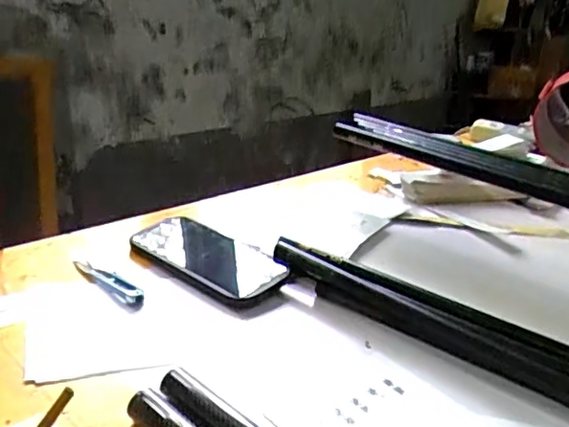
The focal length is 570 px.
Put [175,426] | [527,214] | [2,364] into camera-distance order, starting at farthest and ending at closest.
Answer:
[527,214], [2,364], [175,426]

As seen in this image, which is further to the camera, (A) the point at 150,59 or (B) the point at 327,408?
(A) the point at 150,59

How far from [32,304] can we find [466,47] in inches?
100.89

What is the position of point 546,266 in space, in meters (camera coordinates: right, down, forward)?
(0.310, 0.063, 0.678)

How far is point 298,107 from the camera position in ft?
7.514

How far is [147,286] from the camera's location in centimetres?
53.5

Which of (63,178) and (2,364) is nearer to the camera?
(2,364)

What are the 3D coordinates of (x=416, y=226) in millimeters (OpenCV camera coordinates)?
(166, 16, 721)

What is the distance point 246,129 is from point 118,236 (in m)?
1.535

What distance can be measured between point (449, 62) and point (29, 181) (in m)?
1.894

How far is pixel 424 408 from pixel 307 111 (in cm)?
195.0

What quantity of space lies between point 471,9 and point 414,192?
6.784 ft

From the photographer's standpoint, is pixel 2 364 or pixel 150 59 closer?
pixel 2 364

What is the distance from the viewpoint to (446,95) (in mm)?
2746

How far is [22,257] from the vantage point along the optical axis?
1.775ft

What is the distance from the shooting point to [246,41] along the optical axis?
1.988m

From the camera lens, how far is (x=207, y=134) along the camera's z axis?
202.6 cm

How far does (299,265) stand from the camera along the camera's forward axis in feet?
1.804

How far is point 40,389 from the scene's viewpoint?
39.0 cm

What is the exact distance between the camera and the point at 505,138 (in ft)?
3.437

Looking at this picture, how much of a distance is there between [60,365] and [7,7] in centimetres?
131.9

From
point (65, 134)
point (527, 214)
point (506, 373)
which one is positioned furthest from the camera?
point (65, 134)

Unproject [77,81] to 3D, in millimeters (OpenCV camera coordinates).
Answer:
(-577, -366, 1595)
